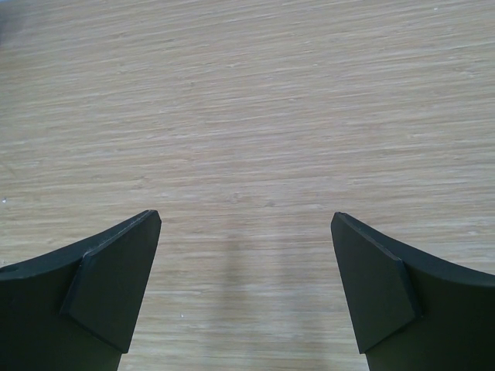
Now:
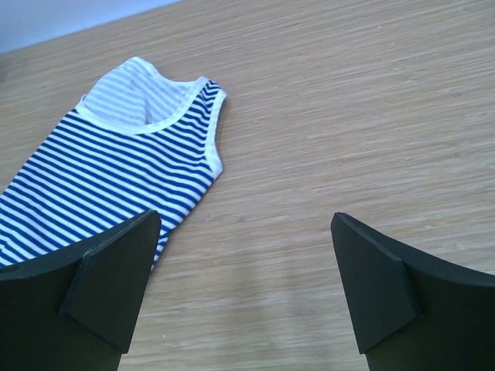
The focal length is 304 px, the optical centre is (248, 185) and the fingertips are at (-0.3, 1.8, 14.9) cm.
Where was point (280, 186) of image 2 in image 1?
[314, 172]
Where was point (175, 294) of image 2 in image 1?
[195, 274]
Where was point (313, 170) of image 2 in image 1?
[351, 159]
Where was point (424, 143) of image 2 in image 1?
[475, 142]
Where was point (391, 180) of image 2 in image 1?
[436, 179]
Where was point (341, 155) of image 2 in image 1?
[383, 146]
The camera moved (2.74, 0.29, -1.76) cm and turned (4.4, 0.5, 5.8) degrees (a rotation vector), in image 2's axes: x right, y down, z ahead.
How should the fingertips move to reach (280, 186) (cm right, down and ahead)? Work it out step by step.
Match in image 1: (314, 172)
Lens distortion: small
Corrected for the turn = (314, 172) rotated by (-4.4, -0.5, -5.8) degrees = (311, 189)
Shift in x = 311 - 280 = 31 px
Pixels from centre = 311 - 248 = 63 px
Depth = (focal length * move right - pixels from centre * move ahead) / shift = (304 * 2.74 - 63 * (-1.76)) / 31 = (832.96 - (-110.88)) / 31 = 943.84 / 31 = 30.4 cm
Right of the camera = (x - centre x) * depth / focal length = (280 - 248) * 30.4 / 304 = 3.2 cm
Down from the camera = (y - centre y) * depth / focal length = (186 - 185) * 30.4 / 304 = 0.1 cm
From the fingertips = (right, down, depth) - fingertips = (3.2, 0.1, 30.4) - (-0.3, 1.8, 14.9) = (3.5, -1.7, 15.5) cm
Is that point where the fingertips would close? no
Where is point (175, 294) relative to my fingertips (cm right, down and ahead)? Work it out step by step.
Match in image 1: (195, 274)
Lens distortion: small
Corrected for the turn = (195, 274) rotated by (-4.4, -0.5, -5.8) degrees = (202, 305)
Shift in x = 202 - 175 = 27 px
Pixels from centre = 202 - 248 = -46 px
Depth = (focal length * move right - pixels from centre * move ahead) / shift = (304 * 2.74 - (-46) * (-1.76)) / 27 = (832.96 - 80.96) / 27 = 752 / 27 = 27.9 cm
Right of the camera = (x - centre x) * depth / focal length = (175 - 248) * 27.9 / 304 = -6.7 cm
Down from the camera = (y - centre y) * depth / focal length = (294 - 185) * 27.9 / 304 = 10.0 cm
From the fingertips = (right, down, depth) - fingertips = (-6.7, 10.0, 27.9) - (-0.3, 1.8, 14.9) = (-6.4, 8.2, 13.0) cm
Is that point where the fingertips would close? no
